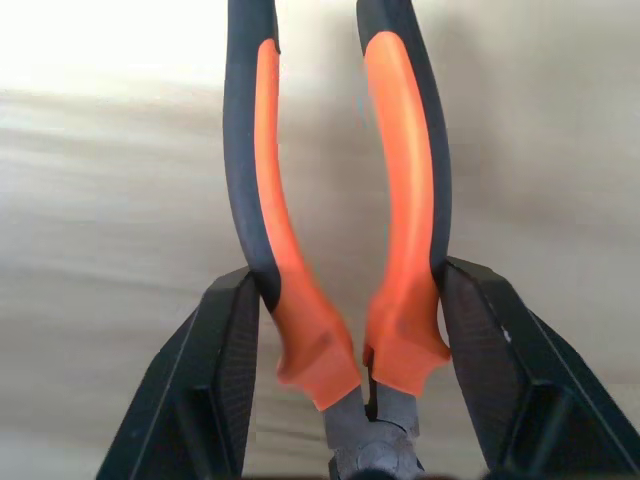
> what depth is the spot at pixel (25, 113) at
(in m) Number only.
0.147
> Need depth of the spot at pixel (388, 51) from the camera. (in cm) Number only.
8.7
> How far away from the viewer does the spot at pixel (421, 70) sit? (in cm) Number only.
8.6
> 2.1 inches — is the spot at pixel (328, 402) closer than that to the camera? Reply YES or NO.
NO
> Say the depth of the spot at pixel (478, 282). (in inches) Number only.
3.0
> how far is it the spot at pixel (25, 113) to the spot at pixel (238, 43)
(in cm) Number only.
11.2
